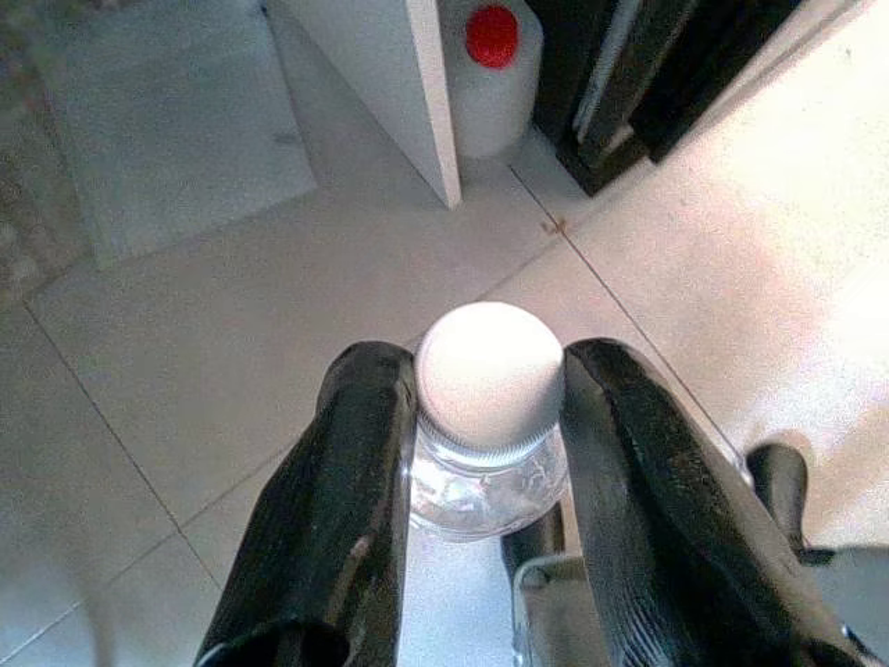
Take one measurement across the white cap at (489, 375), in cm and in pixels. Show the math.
Physical size ~ 2.8 cm
Opposite edges: (489, 302), (489, 466)
Size in pixels = 466 - 302 = 164 px
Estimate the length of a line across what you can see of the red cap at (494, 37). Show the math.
Physical size ~ 4.0 cm
Opposite edges: (467, 37), (517, 37)
Size in pixels = 517 - 467 = 50 px
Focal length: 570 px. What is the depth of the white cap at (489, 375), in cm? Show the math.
Distance = focal length * physical size / size in pixels = 570 * 2.8 / 164 = 9.7 cm
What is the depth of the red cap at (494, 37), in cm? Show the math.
Distance = focal length * physical size / size in pixels = 570 * 4.0 / 50 = 45.6 cm
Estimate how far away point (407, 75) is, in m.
0.396
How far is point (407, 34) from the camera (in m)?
0.319
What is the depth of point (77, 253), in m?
0.714
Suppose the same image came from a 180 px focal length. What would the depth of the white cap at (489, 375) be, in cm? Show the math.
Distance = focal length * physical size / size in pixels = 180 * 2.8 / 164 = 3.1 cm
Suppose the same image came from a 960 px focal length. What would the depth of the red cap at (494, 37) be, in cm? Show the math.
Distance = focal length * physical size / size in pixels = 960 * 4.0 / 50 = 76.8 cm
